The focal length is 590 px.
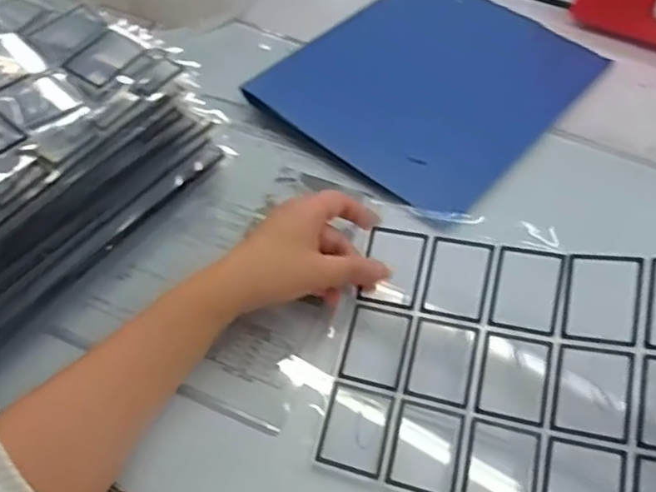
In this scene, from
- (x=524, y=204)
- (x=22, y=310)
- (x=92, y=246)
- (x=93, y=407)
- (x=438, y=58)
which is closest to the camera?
(x=93, y=407)

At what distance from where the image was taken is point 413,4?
2.376ft

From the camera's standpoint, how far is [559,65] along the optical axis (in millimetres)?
706

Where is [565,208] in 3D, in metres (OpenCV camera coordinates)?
(0.215, -0.033, 0.610)

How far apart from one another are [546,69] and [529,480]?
463 mm

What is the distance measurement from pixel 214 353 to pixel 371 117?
0.33 metres

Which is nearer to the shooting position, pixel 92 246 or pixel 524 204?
pixel 92 246

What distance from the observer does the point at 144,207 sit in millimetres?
463

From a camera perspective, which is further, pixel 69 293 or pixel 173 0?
pixel 173 0

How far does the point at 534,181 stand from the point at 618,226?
8.6 cm

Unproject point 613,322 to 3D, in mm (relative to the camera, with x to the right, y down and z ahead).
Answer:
(183, 53, 433)

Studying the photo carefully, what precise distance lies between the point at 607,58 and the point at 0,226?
2.107ft

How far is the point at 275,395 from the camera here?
0.43 meters

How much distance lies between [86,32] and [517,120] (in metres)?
0.44

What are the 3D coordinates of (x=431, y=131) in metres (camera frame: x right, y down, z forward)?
(0.102, -0.118, 0.659)

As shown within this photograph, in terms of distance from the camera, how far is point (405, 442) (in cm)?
40.7

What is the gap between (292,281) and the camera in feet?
1.39

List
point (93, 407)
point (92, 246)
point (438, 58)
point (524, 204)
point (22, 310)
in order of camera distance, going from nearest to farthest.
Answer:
point (93, 407), point (22, 310), point (92, 246), point (524, 204), point (438, 58)

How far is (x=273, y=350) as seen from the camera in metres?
0.45

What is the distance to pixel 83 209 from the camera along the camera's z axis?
0.41m

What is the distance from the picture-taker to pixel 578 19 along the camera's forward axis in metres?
0.74

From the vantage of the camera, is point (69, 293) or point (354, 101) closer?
point (69, 293)

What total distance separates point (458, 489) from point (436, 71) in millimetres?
452
